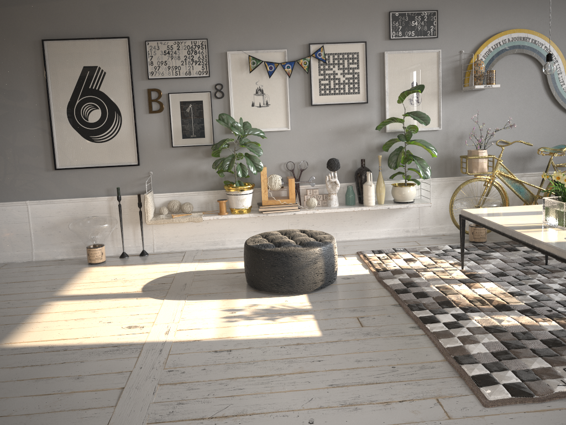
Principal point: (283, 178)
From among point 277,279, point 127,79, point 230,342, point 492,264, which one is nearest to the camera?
point 230,342

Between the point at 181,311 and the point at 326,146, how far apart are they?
234 centimetres

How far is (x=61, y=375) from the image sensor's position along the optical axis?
254cm

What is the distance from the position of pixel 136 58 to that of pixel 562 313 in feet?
13.4

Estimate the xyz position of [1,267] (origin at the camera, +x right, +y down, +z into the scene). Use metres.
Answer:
(-2.68, 0.84, 4.67)

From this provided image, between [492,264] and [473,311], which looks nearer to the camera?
[473,311]

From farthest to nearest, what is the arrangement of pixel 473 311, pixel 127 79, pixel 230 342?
pixel 127 79 > pixel 473 311 > pixel 230 342

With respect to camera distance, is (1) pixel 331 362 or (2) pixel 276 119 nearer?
(1) pixel 331 362

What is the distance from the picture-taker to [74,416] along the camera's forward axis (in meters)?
2.16

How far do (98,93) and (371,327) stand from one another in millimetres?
3381

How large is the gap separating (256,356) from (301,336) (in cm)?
33

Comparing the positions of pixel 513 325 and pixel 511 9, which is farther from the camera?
pixel 511 9

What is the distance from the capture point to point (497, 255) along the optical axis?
13.8 ft

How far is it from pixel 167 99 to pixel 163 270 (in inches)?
65.5

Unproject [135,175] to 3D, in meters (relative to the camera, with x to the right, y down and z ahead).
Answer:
(-1.46, -0.04, 4.85)

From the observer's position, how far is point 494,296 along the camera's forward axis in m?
3.29

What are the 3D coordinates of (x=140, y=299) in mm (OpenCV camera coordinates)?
(-1052, 887, 3616)

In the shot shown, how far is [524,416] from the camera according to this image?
202 centimetres

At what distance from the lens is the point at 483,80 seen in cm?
488

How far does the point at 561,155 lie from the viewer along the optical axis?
194 inches

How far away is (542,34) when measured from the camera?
4968mm

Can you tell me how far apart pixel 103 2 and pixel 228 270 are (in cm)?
279

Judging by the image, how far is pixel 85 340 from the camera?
2949mm
